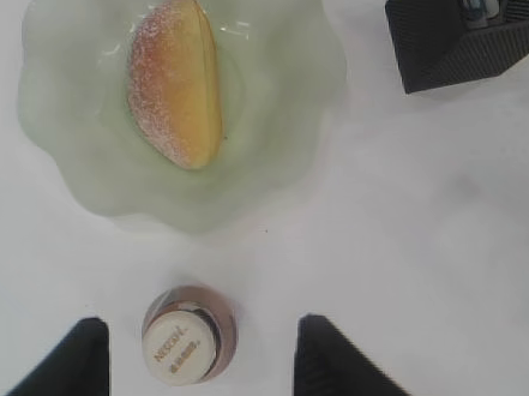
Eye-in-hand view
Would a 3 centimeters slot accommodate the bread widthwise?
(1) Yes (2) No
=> 2
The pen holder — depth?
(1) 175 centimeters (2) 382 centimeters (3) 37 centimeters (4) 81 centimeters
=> 3
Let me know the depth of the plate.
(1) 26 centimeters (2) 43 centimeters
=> 2
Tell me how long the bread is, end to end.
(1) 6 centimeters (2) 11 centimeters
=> 2
